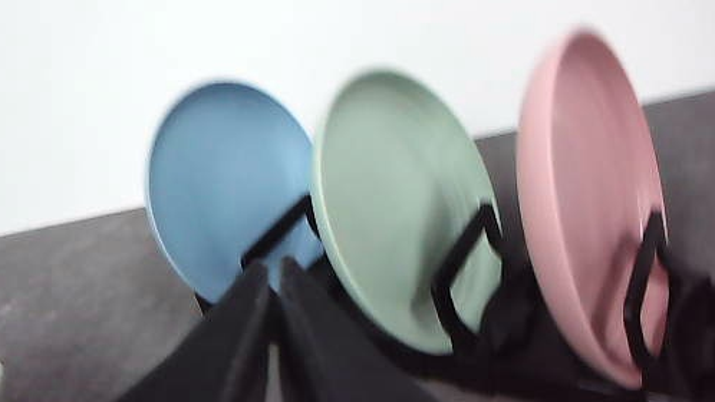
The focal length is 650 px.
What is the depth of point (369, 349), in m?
0.090
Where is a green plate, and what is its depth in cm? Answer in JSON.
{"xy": [402, 213], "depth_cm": 48.3}
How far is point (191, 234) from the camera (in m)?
0.530
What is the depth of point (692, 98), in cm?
68.5
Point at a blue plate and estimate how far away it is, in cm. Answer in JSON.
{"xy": [223, 184], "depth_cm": 57.6}
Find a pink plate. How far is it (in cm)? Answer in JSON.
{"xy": [589, 198], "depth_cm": 41.8}
